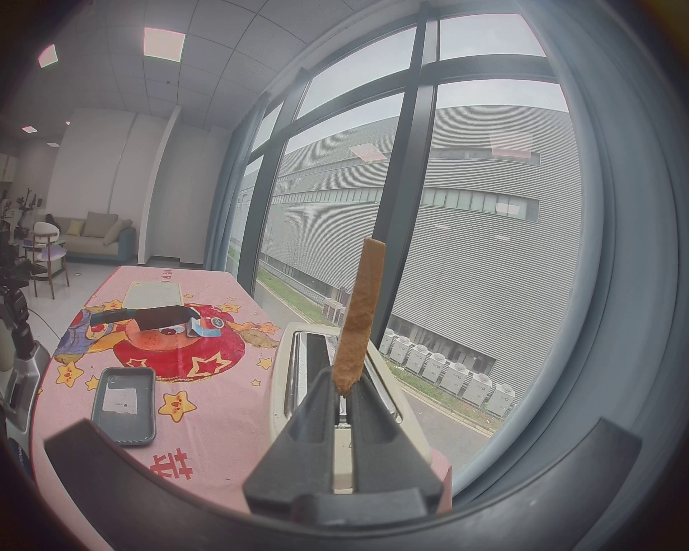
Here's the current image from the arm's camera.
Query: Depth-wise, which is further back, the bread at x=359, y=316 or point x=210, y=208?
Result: point x=210, y=208
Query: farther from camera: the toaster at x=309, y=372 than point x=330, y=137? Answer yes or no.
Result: No
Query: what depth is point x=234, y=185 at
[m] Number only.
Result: 1.942
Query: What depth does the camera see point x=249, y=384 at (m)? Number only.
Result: 0.301
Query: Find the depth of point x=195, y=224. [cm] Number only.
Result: 299.1
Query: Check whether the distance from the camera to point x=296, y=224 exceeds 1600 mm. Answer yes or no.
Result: No
